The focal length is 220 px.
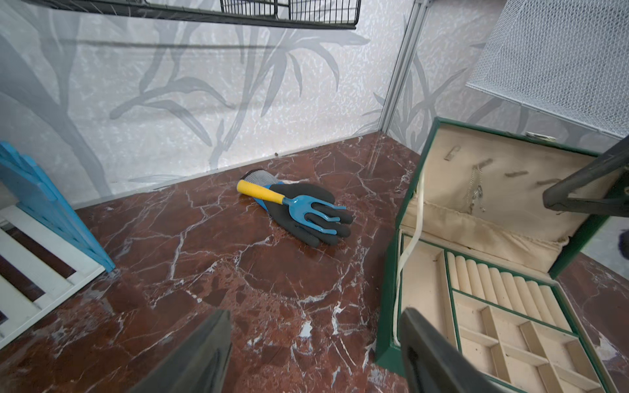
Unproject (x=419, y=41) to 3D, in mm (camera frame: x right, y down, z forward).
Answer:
(318, -432, 659)

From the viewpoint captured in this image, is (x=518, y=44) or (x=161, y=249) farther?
(x=518, y=44)

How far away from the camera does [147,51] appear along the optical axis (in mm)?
362

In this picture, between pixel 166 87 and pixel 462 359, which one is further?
pixel 166 87

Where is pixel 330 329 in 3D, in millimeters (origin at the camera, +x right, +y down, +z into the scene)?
(22, 165, 291)

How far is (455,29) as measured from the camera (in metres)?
0.583

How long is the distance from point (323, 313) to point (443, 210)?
23.8cm

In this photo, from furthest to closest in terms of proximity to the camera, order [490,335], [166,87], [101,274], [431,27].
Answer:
[431,27] → [166,87] → [101,274] → [490,335]

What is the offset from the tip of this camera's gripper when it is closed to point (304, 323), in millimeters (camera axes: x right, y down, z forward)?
(-12, 108, 197)

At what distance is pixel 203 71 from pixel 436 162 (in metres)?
0.443

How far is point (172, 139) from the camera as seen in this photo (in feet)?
1.477

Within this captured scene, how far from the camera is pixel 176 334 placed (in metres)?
0.265

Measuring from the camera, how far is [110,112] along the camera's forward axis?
1.227ft

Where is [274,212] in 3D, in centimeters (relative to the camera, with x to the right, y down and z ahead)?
(-7.4, 3.0, 41.6)

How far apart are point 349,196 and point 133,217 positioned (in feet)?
1.350

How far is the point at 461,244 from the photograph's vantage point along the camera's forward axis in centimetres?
35.2

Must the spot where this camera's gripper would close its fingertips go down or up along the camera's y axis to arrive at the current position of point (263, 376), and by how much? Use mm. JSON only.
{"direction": "down", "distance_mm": 140}

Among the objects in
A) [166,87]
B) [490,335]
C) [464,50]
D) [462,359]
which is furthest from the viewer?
[464,50]

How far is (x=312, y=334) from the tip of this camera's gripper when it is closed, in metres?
0.221

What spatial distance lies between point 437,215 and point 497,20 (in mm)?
504

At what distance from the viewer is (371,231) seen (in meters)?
0.428

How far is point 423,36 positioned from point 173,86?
678mm

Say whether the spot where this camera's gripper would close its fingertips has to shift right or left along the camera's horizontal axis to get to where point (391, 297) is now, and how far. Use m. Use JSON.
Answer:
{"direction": "right", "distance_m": 0.098}

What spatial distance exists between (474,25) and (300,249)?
667mm

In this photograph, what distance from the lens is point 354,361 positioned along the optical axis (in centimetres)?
26.8

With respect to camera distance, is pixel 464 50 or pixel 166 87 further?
pixel 464 50

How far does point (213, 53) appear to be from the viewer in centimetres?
41.7
